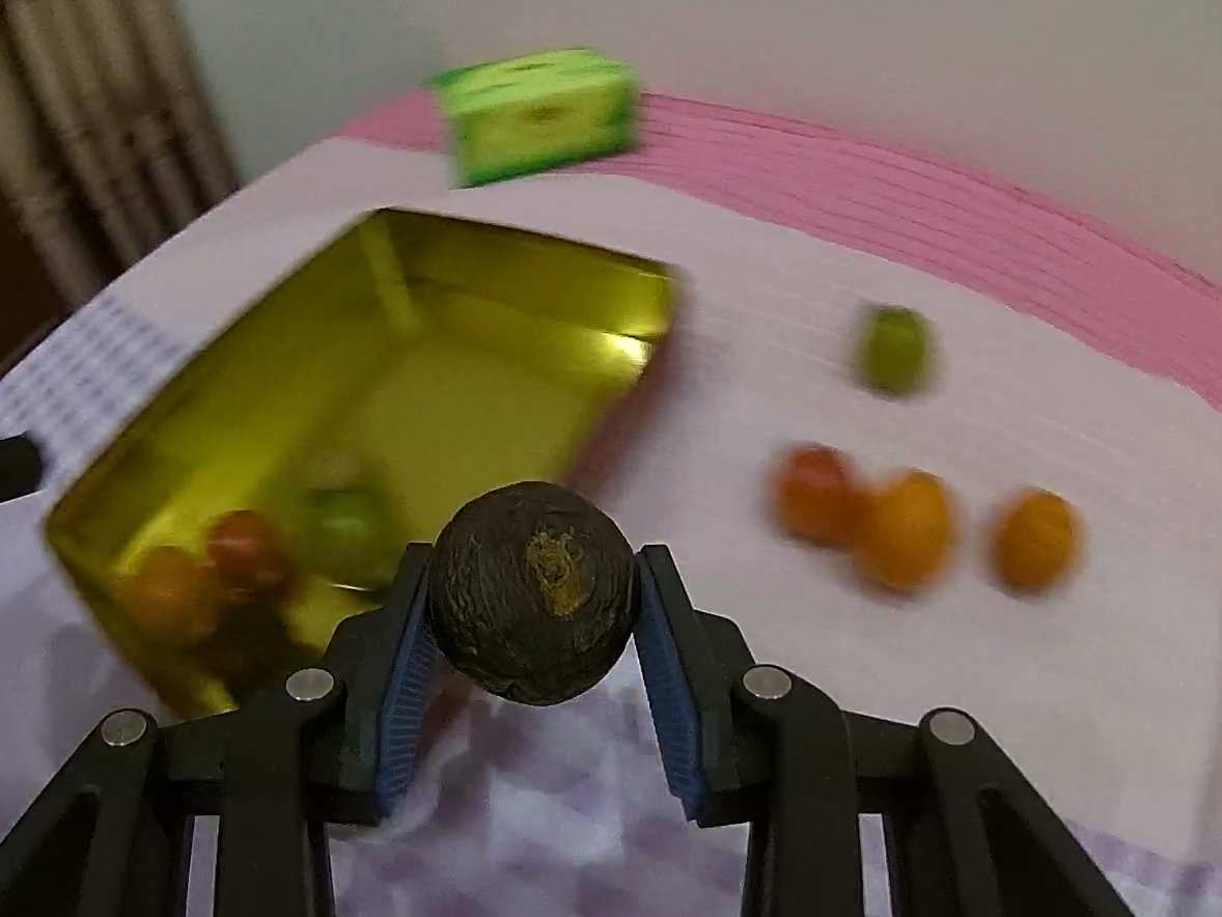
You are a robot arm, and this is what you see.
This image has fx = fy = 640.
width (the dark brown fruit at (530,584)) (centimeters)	3.6
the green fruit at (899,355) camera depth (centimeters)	23.1
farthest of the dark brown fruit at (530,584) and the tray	tray
